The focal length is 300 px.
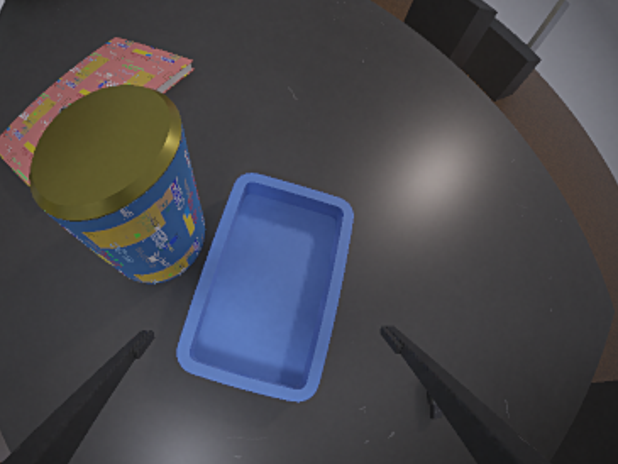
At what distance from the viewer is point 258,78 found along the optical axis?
0.277 metres

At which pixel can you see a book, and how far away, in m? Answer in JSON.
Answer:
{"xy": [83, 80], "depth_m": 0.223}

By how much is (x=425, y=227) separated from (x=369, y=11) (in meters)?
0.412

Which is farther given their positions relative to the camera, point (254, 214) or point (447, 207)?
point (447, 207)

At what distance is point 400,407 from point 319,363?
80 mm

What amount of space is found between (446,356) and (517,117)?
8.470ft

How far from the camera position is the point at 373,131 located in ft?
0.913

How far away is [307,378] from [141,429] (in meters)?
0.115

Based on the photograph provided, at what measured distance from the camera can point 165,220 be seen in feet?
0.395

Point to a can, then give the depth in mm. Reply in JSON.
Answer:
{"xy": [122, 182], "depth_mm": 90}

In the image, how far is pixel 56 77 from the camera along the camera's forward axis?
23.4 cm

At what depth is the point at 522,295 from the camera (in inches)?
9.75

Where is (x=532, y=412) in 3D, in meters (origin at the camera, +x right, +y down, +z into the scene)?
(0.234, 0.172, 0.202)

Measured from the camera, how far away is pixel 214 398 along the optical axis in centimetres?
16.1

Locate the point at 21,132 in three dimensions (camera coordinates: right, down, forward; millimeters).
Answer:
(-282, -107, 185)

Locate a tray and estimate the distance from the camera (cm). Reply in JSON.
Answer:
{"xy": [270, 290], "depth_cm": 19.4}

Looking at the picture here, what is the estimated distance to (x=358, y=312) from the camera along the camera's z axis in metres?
0.204

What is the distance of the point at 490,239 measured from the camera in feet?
0.859

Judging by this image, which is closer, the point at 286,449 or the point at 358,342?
the point at 286,449
